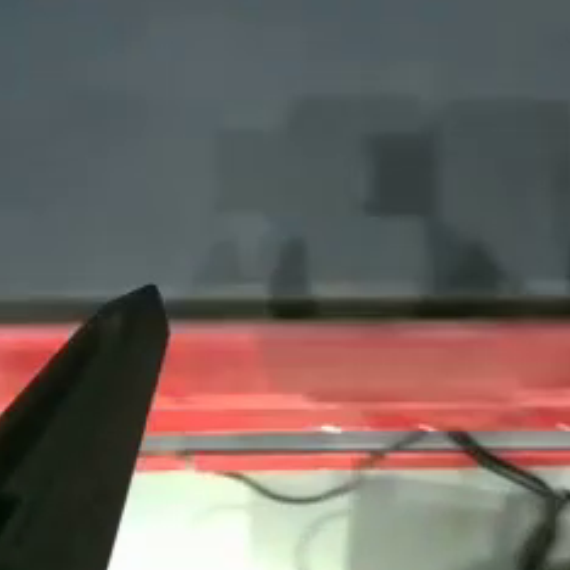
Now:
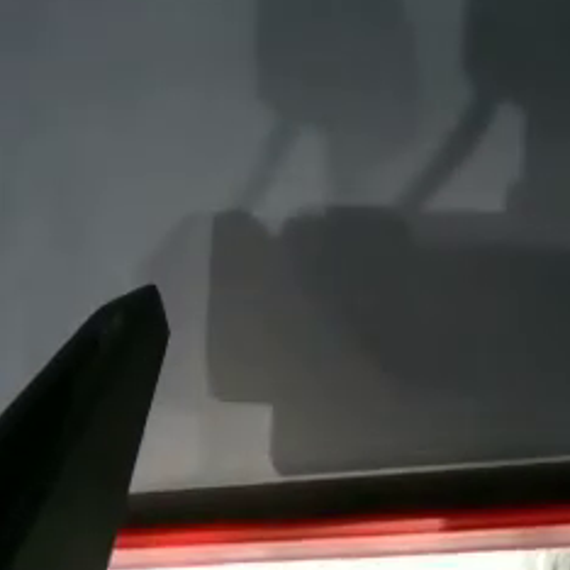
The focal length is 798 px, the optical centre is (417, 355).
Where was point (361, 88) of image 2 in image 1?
[340, 52]
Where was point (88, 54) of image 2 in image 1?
[169, 9]
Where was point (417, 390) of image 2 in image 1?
[354, 233]
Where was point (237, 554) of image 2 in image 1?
[212, 337]
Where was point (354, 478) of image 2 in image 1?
[304, 289]
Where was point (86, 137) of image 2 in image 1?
[158, 56]
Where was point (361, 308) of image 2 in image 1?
[324, 178]
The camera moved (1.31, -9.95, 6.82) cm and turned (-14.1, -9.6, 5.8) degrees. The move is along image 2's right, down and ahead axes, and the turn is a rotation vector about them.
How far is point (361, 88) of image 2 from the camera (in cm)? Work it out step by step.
Same point in image 1: (340, 52)
Lens distortion: small
Corrected for the turn = (340, 52) rotated by (14.1, 9.6, -5.8) degrees = (428, -195)
Disparity in y = -195 - 88 = -283 px
Pixels from centre = -195 - 355 = -550 px
Depth = (focal length * move down - pixels from centre * move ahead) / disparity = (798 * (-9.95) - (-550) * 6.82) / (-283) = (-7940.1 - (-3751)) / (-283) = -4189.1 / (-283) = 14.8 cm
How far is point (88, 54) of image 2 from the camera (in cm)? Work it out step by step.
Same point in image 1: (169, 9)
Lens distortion: small
Corrected for the turn = (169, 9) rotated by (14.1, 9.6, -5.8) degrees = (238, -210)
Disparity in y = -210 - 54 = -264 px
Pixels from centre = -210 - 355 = -565 px
Depth = (focal length * move down - pixels from centre * move ahead) / disparity = (798 * (-9.95) - (-565) * 6.82) / (-264) = (-7940.1 - (-3853.3)) / (-264) = -4086.8 / (-264) = 15.5 cm
